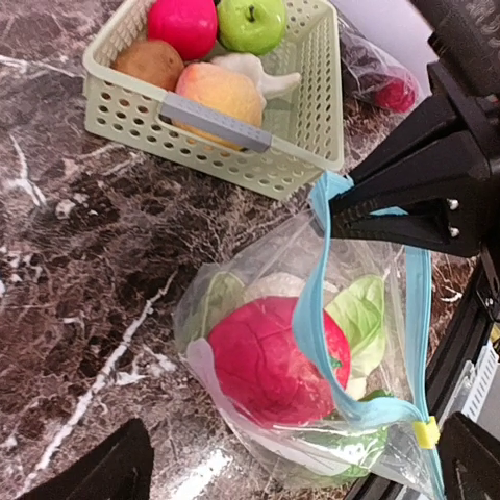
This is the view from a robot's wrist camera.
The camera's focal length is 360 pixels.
<question>Tell me the along-axis distance from the gripper's tips to the green apple @ (252,25). Answer in a sentence.</question>
<answer>Projected onto the approach axis, the distance from the fingertips to the green apple @ (252,25) comes to 299 millimetres.</answer>
<question>In which direction and by how much should the end effector translate sideways to align with the green apple @ (252,25)? Answer in a sentence.</question>
<answer>With respect to the gripper tips, the lateral displacement of the green apple @ (252,25) is 40 millimetres left.</answer>
<question>Looking at this frame, how far are the fingertips from the bag @ (301,344)? Answer in a sentence.</question>
<answer>The gap between the jaw tips and the bag @ (301,344) is about 36 millimetres.</answer>
<question>vertical offset, wrist-cam image, gripper line to the green apple @ (252,25)
Answer in a sentence.</question>
<answer>To line the gripper up with the green apple @ (252,25) in its own frame, it must move 166 millimetres up.</answer>
